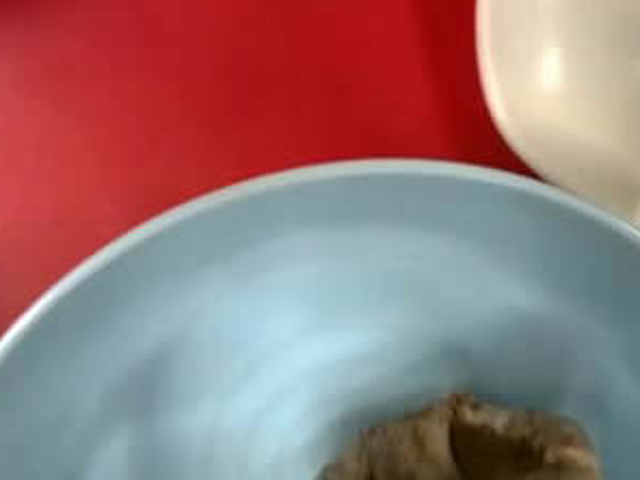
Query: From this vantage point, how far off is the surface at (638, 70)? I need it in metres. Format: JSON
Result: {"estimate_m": 0.117}
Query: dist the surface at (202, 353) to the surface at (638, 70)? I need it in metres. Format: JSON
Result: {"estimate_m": 0.091}
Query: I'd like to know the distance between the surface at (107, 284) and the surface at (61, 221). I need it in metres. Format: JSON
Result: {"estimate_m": 0.047}
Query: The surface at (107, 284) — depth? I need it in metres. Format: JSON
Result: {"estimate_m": 0.085}
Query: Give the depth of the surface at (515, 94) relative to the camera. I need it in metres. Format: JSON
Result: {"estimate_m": 0.118}
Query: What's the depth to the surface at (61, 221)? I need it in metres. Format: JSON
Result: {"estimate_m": 0.127}
